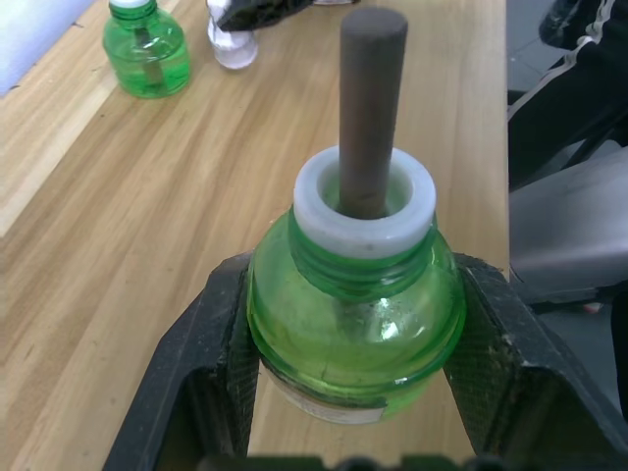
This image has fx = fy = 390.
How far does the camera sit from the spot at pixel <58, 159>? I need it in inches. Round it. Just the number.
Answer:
8
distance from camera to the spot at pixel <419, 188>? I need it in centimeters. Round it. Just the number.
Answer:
6
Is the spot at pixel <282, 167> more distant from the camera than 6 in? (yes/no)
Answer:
yes
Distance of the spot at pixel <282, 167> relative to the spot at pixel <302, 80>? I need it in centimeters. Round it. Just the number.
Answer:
7
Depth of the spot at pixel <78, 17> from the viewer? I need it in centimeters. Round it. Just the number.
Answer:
27
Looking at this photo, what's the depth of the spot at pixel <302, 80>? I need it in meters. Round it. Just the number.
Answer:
0.25
